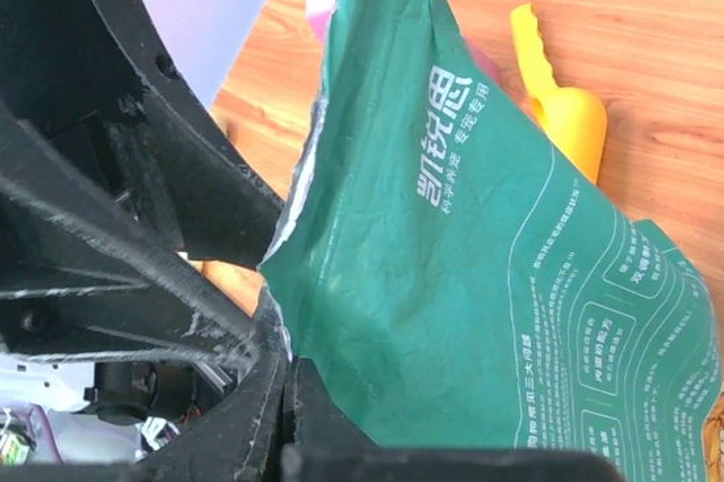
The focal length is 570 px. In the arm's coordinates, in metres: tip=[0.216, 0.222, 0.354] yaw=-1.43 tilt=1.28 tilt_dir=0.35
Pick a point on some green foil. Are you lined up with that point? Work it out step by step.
Green foil: pixel (496, 286)
Where the gripper would land if lowered straight down: (586, 445)
Error right in the image ≈ 0.040 m, after correcting for the viewing angle (in raw pixels, the point is left of the landing spot)
Error up in the image ≈ 0.030 m
Image right, in the arm's axes = (cos(yaw), sin(yaw)) = (cos(-1.43), sin(-1.43)) = (0.140, -0.990)
Image up, in the arm's axes = (-sin(yaw), cos(yaw)) = (0.990, 0.140)
Move = error right · image right + error up · image up = 0.040 · (0.140, -0.990) + 0.030 · (0.990, 0.140) = (0.035, -0.035) m
Goal = tip + move = (0.216, 0.222) + (0.035, -0.035) = (0.251, 0.187) m
Distance to move = √(0.035² + (-0.035)²) = 0.049 m
Lined up (within 0.02 m)? 0.049 ≥ 0.02, so no
